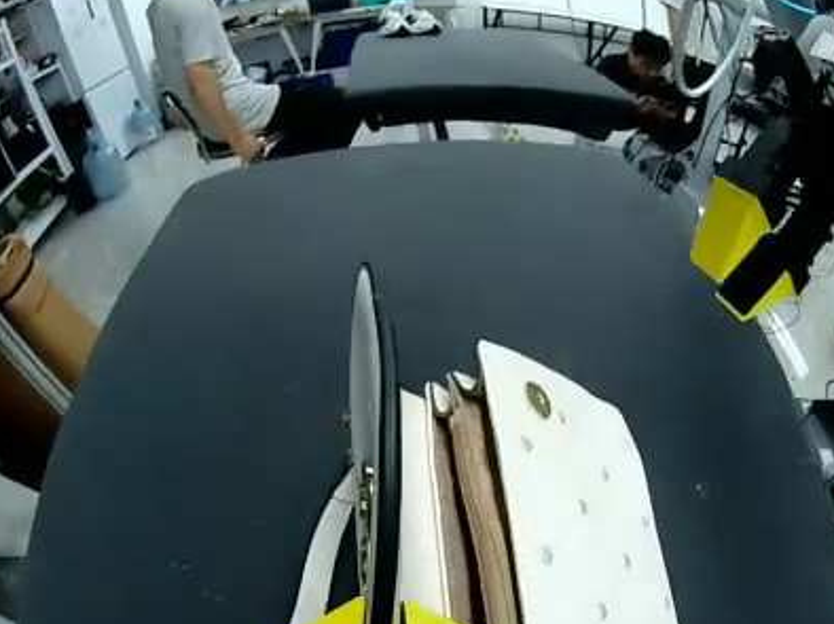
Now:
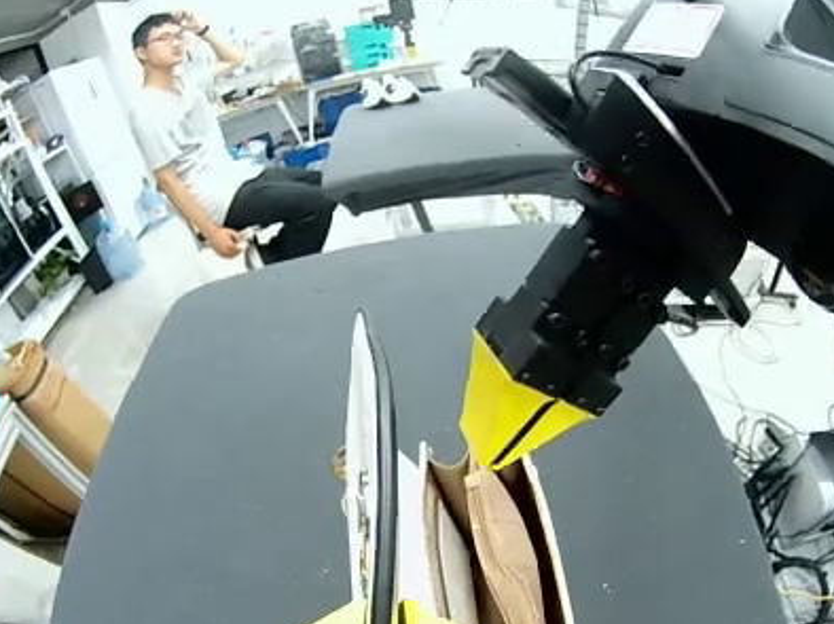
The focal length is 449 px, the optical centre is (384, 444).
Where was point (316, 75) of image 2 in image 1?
[324, 7]
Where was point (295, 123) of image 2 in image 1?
[297, 53]
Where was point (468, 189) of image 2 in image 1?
[497, 114]
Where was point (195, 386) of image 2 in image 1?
[216, 263]
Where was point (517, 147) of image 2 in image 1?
[545, 81]
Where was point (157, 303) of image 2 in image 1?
[143, 225]
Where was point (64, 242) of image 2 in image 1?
[49, 161]
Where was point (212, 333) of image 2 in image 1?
[234, 214]
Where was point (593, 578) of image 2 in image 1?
[681, 479]
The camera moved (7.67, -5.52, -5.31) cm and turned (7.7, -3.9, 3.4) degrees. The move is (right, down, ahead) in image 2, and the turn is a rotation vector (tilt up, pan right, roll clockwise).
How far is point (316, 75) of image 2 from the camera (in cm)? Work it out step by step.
Match in image 1: (324, 7)
Lens distortion: too large to triangulate
Depth: about 322.5 cm
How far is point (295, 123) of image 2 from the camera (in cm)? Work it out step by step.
Match in image 1: (297, 53)
Lens distortion: too large to triangulate
Depth: about 366.9 cm
